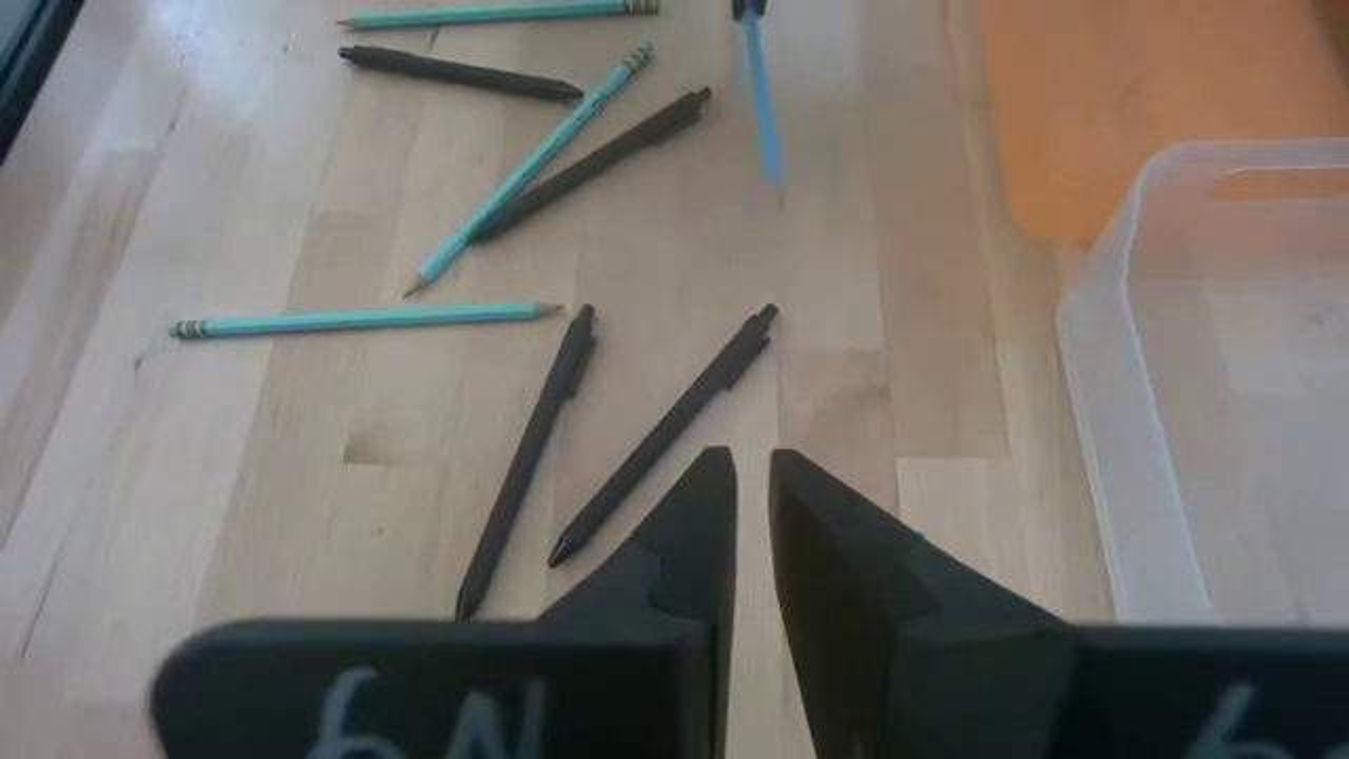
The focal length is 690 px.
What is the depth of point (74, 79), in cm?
39.5
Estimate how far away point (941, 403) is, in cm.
29.2
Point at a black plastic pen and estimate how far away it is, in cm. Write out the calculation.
Location: (677, 117)
Edge pixels: (475, 241), (710, 96)
Apparent span = √((710 - 475)² + (241 - 96)²) = 276 px
Physical span ≈ 14.3 cm
Depth = focal length × physical span / apparent span = 690 × 14.3 / 276 = 35.8 cm
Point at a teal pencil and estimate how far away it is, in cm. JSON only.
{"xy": [490, 313], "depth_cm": 31.6}
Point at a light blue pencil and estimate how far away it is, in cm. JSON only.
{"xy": [639, 55], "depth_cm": 37.4}
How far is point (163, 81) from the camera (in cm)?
39.0
